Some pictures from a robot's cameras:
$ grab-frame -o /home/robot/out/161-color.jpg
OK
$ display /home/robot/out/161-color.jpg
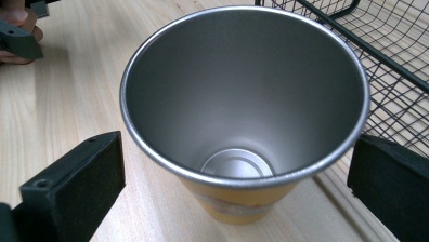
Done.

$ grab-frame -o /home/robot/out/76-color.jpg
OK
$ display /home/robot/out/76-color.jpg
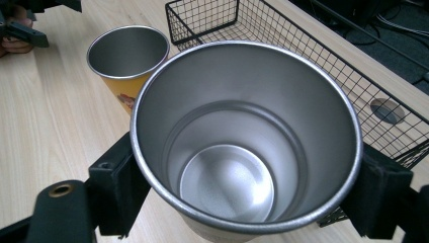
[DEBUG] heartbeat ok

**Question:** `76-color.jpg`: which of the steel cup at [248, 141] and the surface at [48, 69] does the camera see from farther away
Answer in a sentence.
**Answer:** Between the steel cup at [248, 141] and the surface at [48, 69], the more distant from the lens is the surface at [48, 69].

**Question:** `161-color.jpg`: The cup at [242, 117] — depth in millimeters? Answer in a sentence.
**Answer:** The distance between the lens and the cup at [242, 117] is 155 mm.

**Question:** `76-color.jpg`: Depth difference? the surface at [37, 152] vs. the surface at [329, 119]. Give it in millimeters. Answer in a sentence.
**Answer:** With the surface at [329, 119] set to zero depth, the surface at [37, 152] sits at 202 mm.

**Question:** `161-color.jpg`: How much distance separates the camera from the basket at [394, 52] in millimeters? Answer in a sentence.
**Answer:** The z-distance from the camera to the basket at [394, 52] is 246 mm.

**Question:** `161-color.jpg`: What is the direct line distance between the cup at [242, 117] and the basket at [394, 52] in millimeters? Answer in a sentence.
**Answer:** The direct distance between the cup at [242, 117] and the basket at [394, 52] works out to 204 mm.

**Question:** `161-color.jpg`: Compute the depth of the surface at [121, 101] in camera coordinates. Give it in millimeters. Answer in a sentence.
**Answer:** The camera depth at the surface at [121, 101] is 79 mm.

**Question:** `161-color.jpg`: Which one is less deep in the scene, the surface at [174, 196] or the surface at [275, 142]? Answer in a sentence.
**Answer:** Between the surface at [174, 196] and the surface at [275, 142], the one closer to the camera is the surface at [275, 142].

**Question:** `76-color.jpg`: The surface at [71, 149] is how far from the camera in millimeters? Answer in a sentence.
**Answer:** The range from the camera to the surface at [71, 149] is 290 mm.

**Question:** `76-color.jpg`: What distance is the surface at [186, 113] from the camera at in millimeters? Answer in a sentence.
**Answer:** Seen from the camera, the surface at [186, 113] lies at a depth of 109 mm.

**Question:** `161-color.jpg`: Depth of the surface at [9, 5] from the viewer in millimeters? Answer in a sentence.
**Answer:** The surface at [9, 5] appears at a camera distance of 213 mm.

